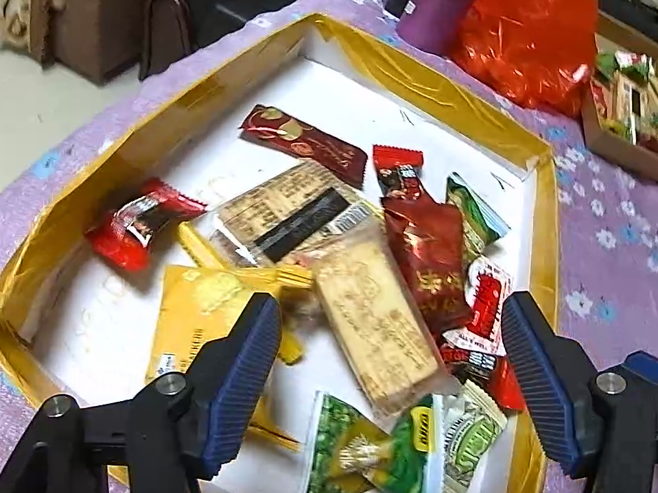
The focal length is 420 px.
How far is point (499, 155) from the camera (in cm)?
34.9
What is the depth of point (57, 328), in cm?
13.3
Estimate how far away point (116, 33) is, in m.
1.104
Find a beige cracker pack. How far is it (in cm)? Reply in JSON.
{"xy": [377, 322], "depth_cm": 17.9}
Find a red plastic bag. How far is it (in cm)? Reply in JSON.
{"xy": [535, 14], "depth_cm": 42.2}
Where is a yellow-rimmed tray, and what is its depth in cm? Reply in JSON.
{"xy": [543, 219], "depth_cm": 28.2}
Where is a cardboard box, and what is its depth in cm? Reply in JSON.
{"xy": [645, 158], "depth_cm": 43.0}
